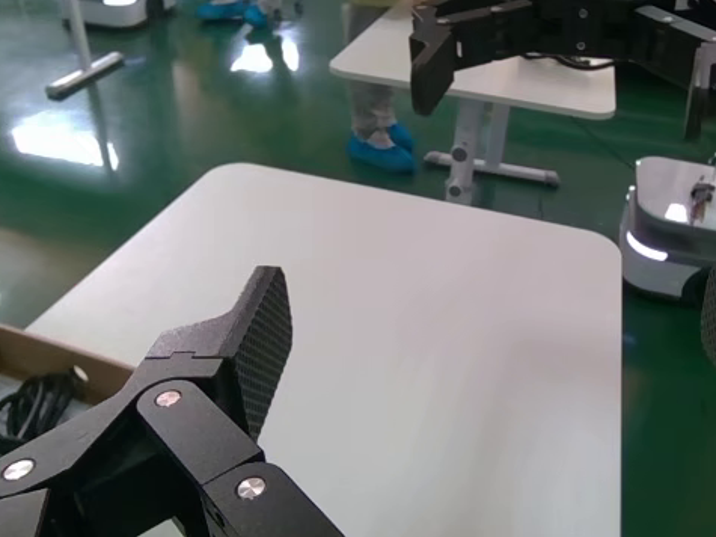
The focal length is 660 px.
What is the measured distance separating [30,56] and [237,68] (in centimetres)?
93.3

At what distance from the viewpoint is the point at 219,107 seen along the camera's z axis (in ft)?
9.50

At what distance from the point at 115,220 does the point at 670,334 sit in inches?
68.95

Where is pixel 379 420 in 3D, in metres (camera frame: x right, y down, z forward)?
(0.022, 0.140, 0.614)

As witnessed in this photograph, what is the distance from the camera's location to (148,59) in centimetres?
331.0

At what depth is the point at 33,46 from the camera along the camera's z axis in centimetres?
335.6

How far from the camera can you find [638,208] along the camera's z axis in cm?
182.3

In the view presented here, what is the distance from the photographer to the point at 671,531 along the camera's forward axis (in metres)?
1.38

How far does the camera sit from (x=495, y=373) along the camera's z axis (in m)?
0.66

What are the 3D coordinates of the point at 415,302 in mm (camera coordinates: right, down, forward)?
(67, 38, 748)

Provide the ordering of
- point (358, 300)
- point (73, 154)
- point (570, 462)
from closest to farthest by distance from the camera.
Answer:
point (570, 462), point (358, 300), point (73, 154)

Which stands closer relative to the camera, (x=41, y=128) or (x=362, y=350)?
(x=362, y=350)

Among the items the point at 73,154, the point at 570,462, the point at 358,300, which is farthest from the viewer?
the point at 73,154

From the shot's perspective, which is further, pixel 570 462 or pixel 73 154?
pixel 73 154

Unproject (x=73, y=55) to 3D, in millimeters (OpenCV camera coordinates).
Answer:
(-1336, -1018, 3283)

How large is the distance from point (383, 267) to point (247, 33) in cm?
320.9

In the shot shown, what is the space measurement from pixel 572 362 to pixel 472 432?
0.15 metres

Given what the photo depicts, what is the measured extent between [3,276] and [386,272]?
154.7 cm

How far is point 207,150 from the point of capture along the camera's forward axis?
2.60 metres

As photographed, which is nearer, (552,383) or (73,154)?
(552,383)

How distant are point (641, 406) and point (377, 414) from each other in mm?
1263

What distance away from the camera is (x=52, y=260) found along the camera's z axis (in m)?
2.03

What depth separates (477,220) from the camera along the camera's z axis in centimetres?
88.4
